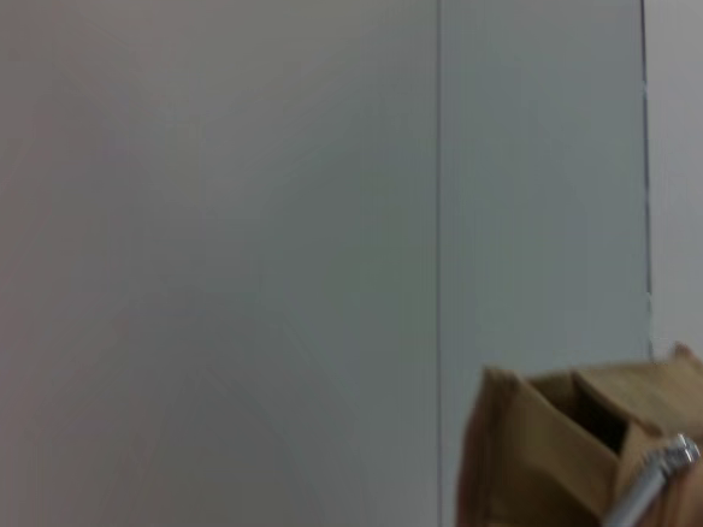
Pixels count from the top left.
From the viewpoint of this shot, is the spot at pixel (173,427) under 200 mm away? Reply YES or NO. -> NO
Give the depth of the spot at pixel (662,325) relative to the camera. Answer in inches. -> About 33.3 in.
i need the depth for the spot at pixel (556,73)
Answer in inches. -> Maybe 29.4 in.
